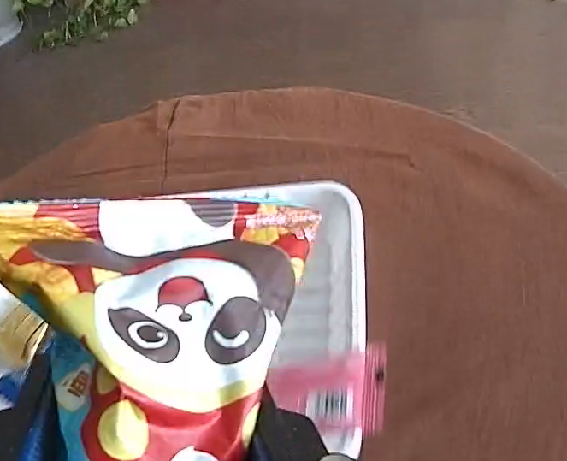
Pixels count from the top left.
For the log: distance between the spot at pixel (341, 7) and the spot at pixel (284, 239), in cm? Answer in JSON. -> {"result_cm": 169}
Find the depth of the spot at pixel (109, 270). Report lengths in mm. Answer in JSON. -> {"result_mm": 87}
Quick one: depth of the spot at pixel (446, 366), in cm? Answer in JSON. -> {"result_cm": 29}
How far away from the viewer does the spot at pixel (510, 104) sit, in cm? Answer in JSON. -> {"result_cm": 119}
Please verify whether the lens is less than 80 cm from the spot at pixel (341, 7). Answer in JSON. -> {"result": false}
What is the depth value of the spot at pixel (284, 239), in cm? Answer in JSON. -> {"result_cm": 10}
